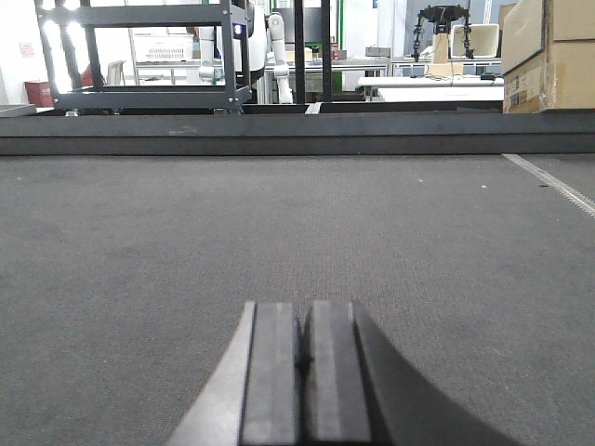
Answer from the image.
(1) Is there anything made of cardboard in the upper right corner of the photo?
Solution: Yes, there are cardboard boxes in the upper right corner.
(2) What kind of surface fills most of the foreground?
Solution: A flat, dark grey surface
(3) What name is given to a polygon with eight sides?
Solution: An octagon
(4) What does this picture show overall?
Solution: A gripper's two dark fingers reach over an empty dark grey surface with a raised edge, with a black metal frame, white robotic-looking equipment and cardboard boxes in the background.
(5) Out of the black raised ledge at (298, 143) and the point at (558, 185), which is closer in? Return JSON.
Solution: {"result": "point at (558, 185)"}
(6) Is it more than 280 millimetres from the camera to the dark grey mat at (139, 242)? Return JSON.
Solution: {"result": true}
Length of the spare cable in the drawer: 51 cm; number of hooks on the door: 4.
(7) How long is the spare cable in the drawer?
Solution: The spare cable in the drawer is 51 cm long.
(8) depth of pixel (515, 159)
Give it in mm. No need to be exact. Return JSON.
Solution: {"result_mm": 834}
